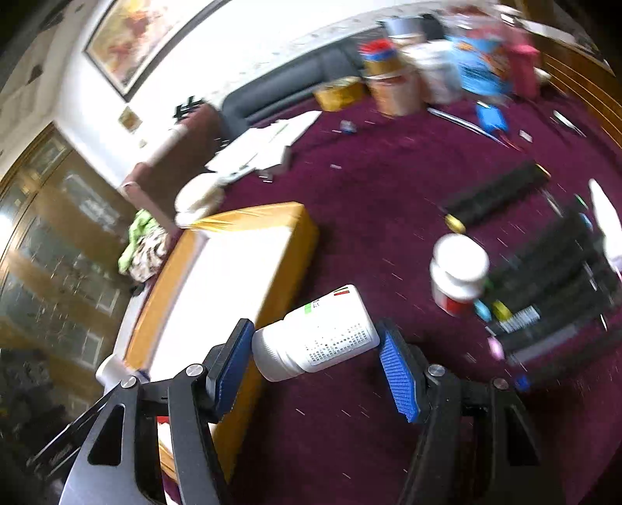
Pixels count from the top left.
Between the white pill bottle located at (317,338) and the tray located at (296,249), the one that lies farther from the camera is the tray.
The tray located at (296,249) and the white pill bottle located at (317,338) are 6in apart.
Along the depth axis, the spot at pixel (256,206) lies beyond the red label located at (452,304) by 9in.
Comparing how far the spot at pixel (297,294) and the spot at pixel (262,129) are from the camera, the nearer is the spot at pixel (297,294).
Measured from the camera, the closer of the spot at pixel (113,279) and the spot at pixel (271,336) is the spot at pixel (271,336).
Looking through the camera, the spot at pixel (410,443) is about 5in away.
